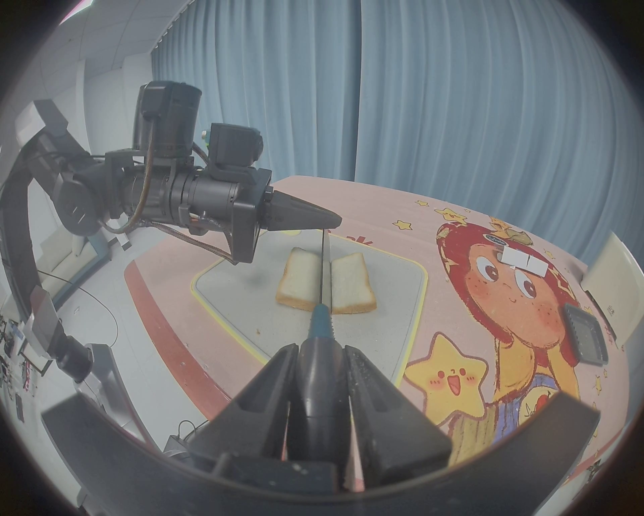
- Checking: how far is the grey cutting mat at (247, 303) from my camera right now?
- 17.5 cm
- Please tell me the depth of the knife at (320, 322) as seen from the camera.
- 8.5 cm
- Could you tell me how far apart the knife at (320, 322) and the grey cutting mat at (247, 303) really are?
- 12.1 cm
- Please report the distance between the lens and the point at (197, 356).
- 12.7 cm
- What's the distance from my viewpoint to the point at (213, 404)?
- 9.7 cm
- The point at (321, 221) is how far from the camera?
- 16.3 cm
- Of the point at (356, 325) and the point at (280, 262), which has the smaller depth?
- The point at (356, 325)
